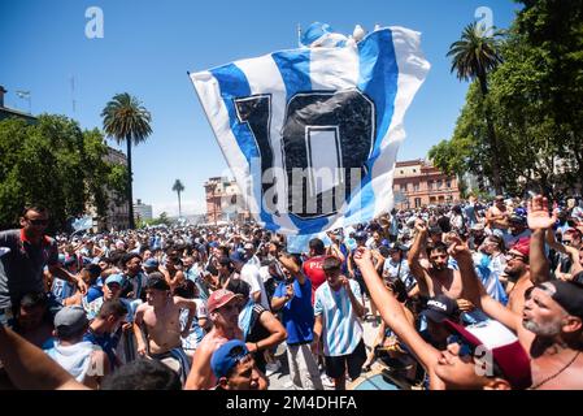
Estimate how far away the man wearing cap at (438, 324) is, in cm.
283.8
